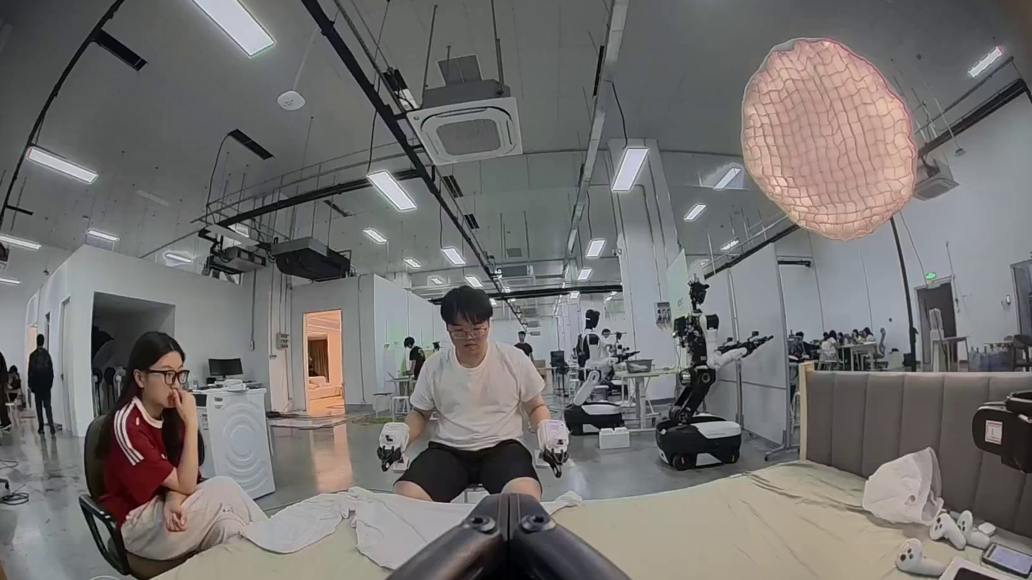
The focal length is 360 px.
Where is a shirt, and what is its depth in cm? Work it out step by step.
Pixel: (478, 403)
Opposite edges: (412, 405), (543, 388)
Size in pixels = √((543 - 412)² + (405 - 388)²) = 132 px
True size ≈ 57.8 cm
Depth = focal length × true size / size in pixels = 360 × 57.8 / 132 = 157.6 cm
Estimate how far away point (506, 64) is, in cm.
417.8
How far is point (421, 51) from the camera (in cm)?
378.7
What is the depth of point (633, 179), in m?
4.652
